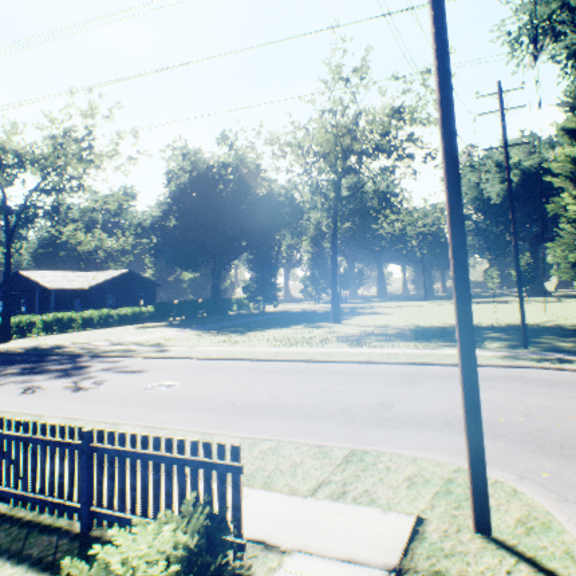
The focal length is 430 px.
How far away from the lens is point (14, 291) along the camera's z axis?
5375 centimetres

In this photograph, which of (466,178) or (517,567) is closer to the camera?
(517,567)

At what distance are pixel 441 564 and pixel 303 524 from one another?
67.9 inches

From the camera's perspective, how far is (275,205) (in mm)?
60994

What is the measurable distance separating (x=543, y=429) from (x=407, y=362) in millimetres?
7852

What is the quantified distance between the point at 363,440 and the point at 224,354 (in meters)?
13.3

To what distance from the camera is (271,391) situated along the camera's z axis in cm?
1340

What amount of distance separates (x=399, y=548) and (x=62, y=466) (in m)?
4.63

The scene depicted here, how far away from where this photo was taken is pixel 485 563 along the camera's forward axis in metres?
4.68

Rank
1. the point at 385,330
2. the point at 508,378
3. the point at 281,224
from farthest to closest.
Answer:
the point at 281,224, the point at 385,330, the point at 508,378

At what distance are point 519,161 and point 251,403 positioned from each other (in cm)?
6968

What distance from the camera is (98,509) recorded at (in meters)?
6.12

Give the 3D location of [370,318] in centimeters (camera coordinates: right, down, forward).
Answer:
(796, 268, 4093)

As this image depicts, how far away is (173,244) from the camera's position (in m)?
54.9

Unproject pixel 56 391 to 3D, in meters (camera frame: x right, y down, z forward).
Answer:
(-7.71, 3.38, 15.44)

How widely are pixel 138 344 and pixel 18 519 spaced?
2278cm

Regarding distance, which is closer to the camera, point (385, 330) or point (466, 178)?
point (385, 330)

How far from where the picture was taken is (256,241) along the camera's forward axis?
207ft

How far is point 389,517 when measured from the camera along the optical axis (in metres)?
5.71

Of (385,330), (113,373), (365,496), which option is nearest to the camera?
(365,496)

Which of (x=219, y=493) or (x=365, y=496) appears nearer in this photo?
(x=219, y=493)

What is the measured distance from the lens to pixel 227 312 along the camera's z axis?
214 feet

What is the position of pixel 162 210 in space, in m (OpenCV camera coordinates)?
(-15.71, -10.02, 54.64)
